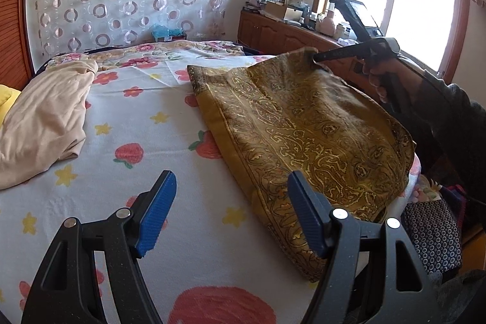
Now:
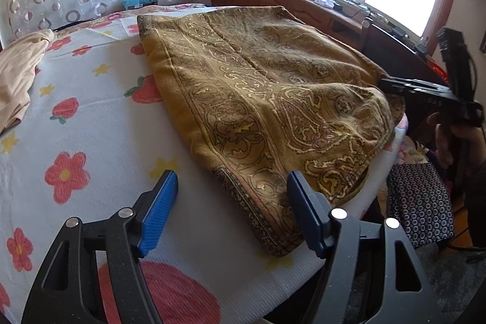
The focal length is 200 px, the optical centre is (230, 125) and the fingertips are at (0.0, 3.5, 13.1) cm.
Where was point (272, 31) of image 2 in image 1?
[306, 87]
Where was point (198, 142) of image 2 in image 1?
[255, 201]
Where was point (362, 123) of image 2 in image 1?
[375, 182]
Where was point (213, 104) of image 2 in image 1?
[266, 169]
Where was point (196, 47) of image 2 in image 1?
[245, 105]
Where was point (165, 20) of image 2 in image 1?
[214, 74]
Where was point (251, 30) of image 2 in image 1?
[289, 86]
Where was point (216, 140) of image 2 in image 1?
[268, 198]
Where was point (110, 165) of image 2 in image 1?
[185, 212]
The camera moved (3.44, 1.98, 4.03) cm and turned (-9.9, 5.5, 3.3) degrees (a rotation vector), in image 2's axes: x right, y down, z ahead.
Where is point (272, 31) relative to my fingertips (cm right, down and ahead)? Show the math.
Same point in image 1: (306, 87)
Lens distortion: too large to triangulate
Depth ≈ 28.9 cm
Right of the camera ≈ 6.6 cm
Down from the camera ≈ -14.9 cm
From the fingertips = (right, down, depth) − fingertips = (6.6, -14.9, 28.9) − (0.0, 3.5, 13.1) = (6.6, -18.4, 15.8) cm
If I closed now, would that point be between the fingertips? no
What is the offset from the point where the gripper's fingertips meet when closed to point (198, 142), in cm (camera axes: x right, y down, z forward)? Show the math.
Same point in image 1: (255, 201)
Lens distortion: too large to triangulate
Depth ≈ 13.0 cm
Right of the camera = (x − centre x) × depth / focal length = (198 − 230) × 13.0 / 200 = -2.1 cm
Down from the camera = (y − centre y) × depth / focal length = (142 − 125) × 13.0 / 200 = 1.1 cm
From the fingertips = (right, down, depth) − fingertips = (-2.1, 1.1, 13.0) − (0.0, 3.5, 13.1) = (-2.1, -2.4, -0.1) cm
If I closed now, would that point be between the fingertips? no
